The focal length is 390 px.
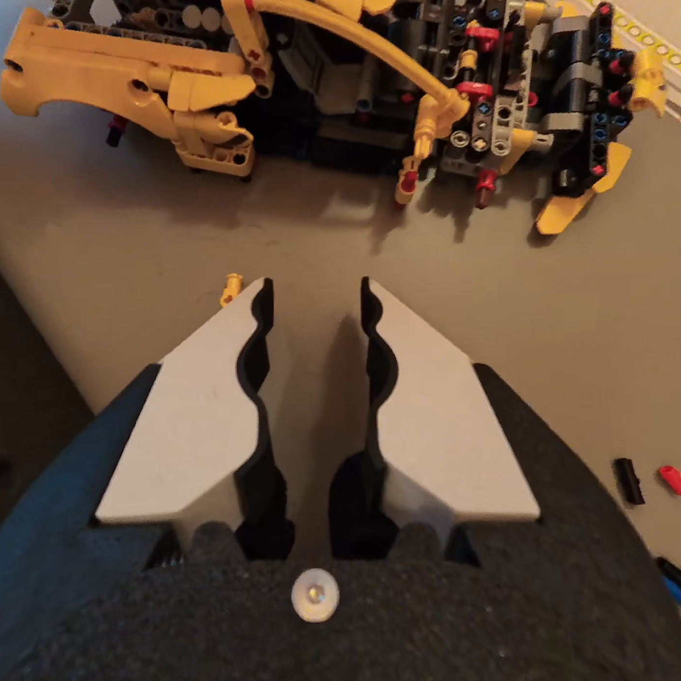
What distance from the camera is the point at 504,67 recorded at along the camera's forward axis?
160 millimetres

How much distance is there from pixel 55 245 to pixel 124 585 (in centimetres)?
17.2

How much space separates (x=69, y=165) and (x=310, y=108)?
117 mm

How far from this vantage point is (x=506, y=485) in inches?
2.73

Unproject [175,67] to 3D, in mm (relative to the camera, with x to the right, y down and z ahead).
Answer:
(-60, -100, 135)

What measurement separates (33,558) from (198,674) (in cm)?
3.2

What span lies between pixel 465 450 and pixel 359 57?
0.171m

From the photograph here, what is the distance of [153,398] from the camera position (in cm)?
8.2

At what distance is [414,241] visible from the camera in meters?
0.175

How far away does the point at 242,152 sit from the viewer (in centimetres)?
16.4

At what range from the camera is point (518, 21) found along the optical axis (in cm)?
16.6

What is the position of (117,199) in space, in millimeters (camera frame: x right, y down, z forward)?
(-104, -66, 174)

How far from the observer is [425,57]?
144 mm

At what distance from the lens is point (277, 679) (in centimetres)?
4.4

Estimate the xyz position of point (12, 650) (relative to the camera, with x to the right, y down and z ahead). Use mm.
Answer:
(-40, 38, 48)

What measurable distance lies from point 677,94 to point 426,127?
148 mm

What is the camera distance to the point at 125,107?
0.457ft

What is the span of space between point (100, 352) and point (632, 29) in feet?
0.977
